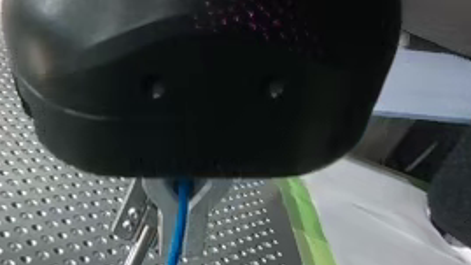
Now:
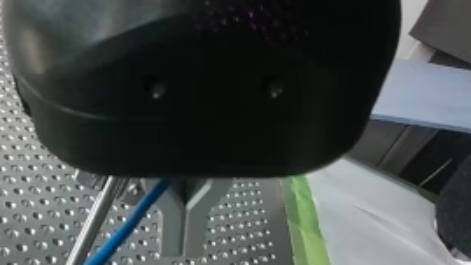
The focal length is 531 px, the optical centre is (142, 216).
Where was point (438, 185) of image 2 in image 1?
[427, 172]
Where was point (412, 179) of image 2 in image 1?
[399, 167]
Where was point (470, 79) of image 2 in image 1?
[450, 65]
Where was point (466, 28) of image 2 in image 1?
[442, 14]
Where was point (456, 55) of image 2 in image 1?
[430, 39]
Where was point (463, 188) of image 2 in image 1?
[452, 177]
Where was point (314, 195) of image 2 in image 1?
[312, 197]
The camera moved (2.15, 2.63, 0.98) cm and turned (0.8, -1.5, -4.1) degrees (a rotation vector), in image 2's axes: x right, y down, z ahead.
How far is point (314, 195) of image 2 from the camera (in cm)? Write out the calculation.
In image 1: (312, 197)
Lens distortion: small
Without the rotation = (312, 197) rotated by (-0.8, 1.5, 4.1) degrees = (328, 217)
Disparity in y = 217 - 195 = 22 px
Pixels from centre = 217 - 216 = 1 px
Depth = (focal length * move down - pixels from centre * move ahead) / disparity = (531 * 2.63 - 1 * 0.98) / 22 = (1396.53 - 0.98) / 22 = 1395.55 / 22 = 63.4 cm
